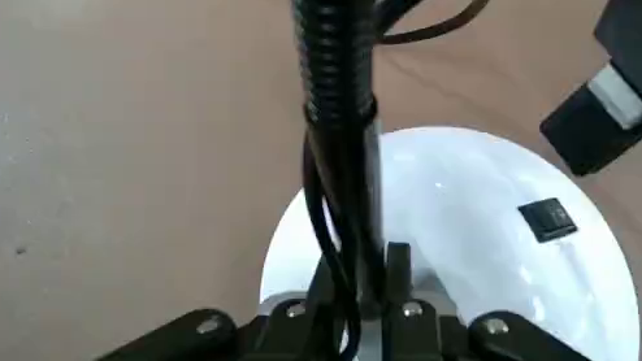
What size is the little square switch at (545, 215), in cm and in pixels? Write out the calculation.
Actual size ≈ 1.6 cm
Opposite edges: (537, 201), (560, 238)
Size in pixels = √((560 - 537)² + (238 - 201)²) = 44 px
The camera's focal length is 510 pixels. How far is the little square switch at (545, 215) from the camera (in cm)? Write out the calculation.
Depth = focal length × actual size / size in pixels = 510 × 1.6 / 44 = 18.5 cm
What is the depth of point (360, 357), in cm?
16.3
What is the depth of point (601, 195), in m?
0.227
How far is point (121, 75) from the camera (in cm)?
25.3
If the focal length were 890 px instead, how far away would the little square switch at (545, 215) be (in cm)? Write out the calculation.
Depth = focal length × actual size / size in pixels = 890 × 1.6 / 44 = 32.4 cm
